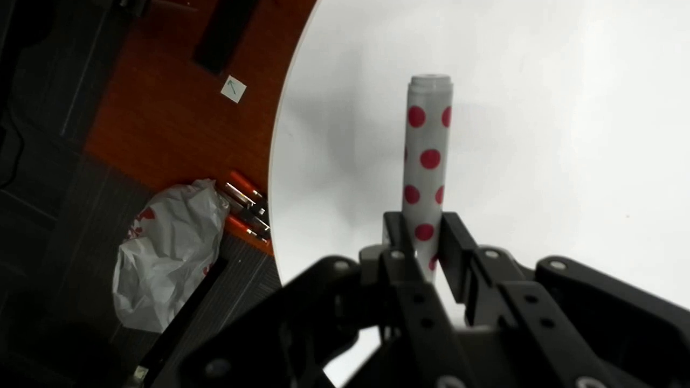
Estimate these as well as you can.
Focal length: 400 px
From the viewpoint of this photo, the spot at pixel (506, 204) is 0.28 meters away.
Between the spot at pixel (62, 177) and the spot at pixel (35, 113), the distance is 0.18 meters.
Measured from the camera, the spot at pixel (62, 177) is 1.13 meters away.
Looking at the spot at pixel (148, 187) and the spot at pixel (393, 199), what sits nearer the lens is the spot at pixel (393, 199).
A string stretched from the spot at pixel (14, 245) to the spot at pixel (671, 205) would measure 1.58 meters.
Relative to the camera, the spot at pixel (14, 245) sits at a depth of 1.22 meters.
Along the camera's viewing axis, the spot at pixel (35, 113) is 1.06 meters out.
From the viewpoint of this photo, the spot at pixel (671, 205) is 0.28 meters away.
